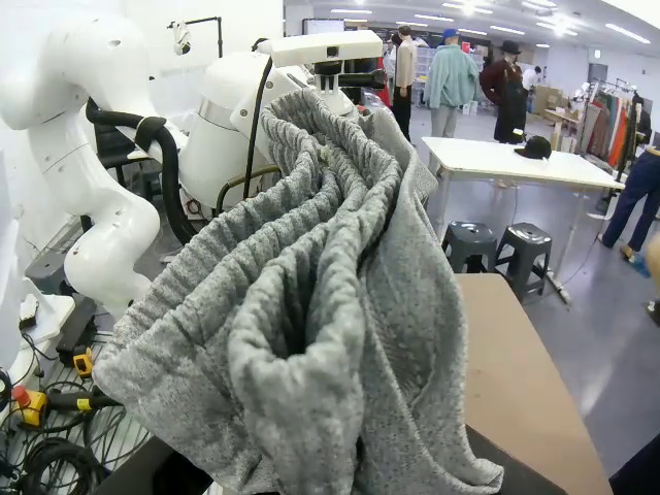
Query: What's the front-to-back distance from point (x=446, y=135) to point (x=479, y=27), relative to the camera? (Unit: m) Number only.
Result: 1.28
Query: Distance, point (x=479, y=27) to point (x=443, y=61)? (Unit: m) Number only.
Result: 2.84
Query: Compare the depth of point (x=493, y=342) and point (x=443, y=61). Which is farther?
Result: point (x=443, y=61)
Query: Q: distance between point (x=580, y=130) and point (x=104, y=139)? (Unit: m) Number only.
Result: 5.05
Query: Which would the camera see as farther away: point (x=104, y=139) or point (x=617, y=47)?
Result: point (x=617, y=47)
Query: How far is point (x=617, y=47) to point (x=446, y=135)? (Unit: m) Number only.
Result: 4.19
